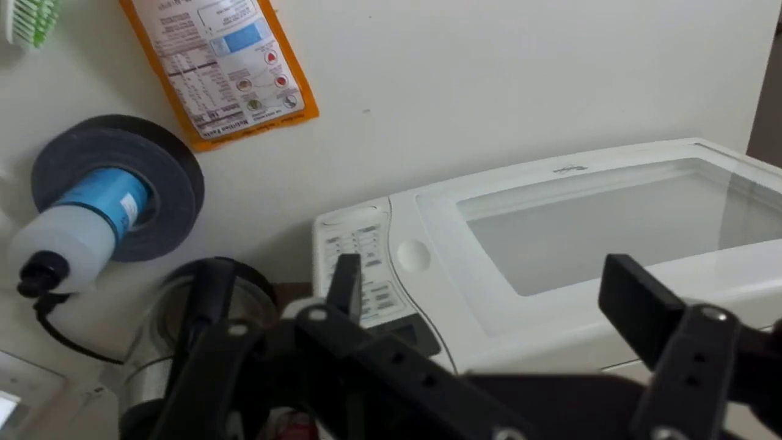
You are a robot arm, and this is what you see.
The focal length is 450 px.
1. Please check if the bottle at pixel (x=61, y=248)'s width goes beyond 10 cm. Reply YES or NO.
NO
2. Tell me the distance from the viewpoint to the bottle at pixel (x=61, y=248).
~347 mm
